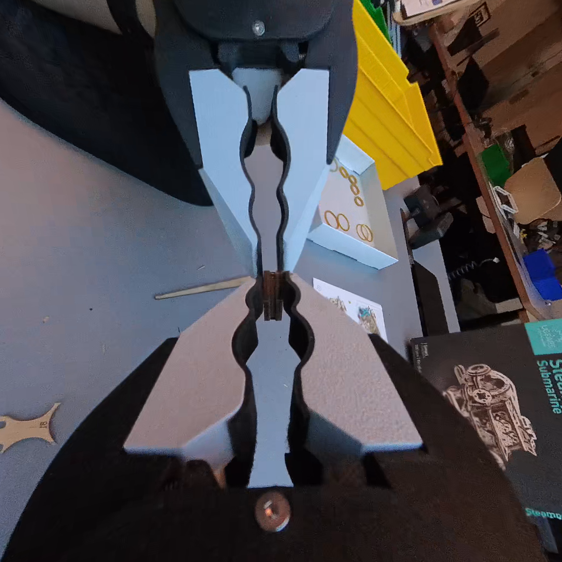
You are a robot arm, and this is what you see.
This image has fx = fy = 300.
1. Which is the more faraway one, the spot at (406,132) or the spot at (2,432)? Answer in a sentence.
Comparing the spot at (406,132) with the spot at (2,432), the object at greater depth is the spot at (406,132).
2. Which lies at a shorter distance from the camera: the spot at (127,557) or the spot at (232,192)? Answer in a sentence.
Of the spot at (127,557) and the spot at (232,192), the lower depth value goes to the spot at (127,557).
3. Estimate how far from the lens the spot at (33,293) is. Answer in cm. Answer in a sentence.
The estimated depth of the spot at (33,293) from the camera is 16.7 cm.
4. In terms of depth, which comes first from the camera: the spot at (239,322) or the spot at (447,6)? Answer in a sentence.
Comparing the spot at (239,322) and the spot at (447,6), the smaller distance from the camera belongs to the spot at (239,322).
5. Measure the spot at (2,432) to the spot at (232,192), straight line. Answer in cm. Answer in a sentence.
A straight line from the spot at (2,432) to the spot at (232,192) would be 15.9 cm long.
